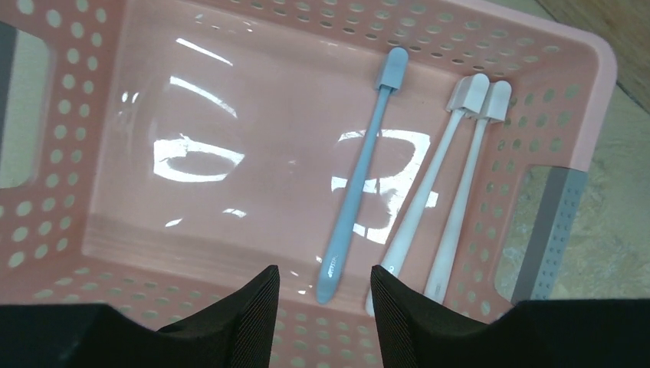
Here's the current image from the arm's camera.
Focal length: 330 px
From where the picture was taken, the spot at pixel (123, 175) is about 233 mm away.
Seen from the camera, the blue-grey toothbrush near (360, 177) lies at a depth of 236 mm.
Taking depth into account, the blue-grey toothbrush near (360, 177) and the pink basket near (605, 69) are 145 mm apart.
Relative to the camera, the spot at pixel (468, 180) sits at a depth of 242 mm.
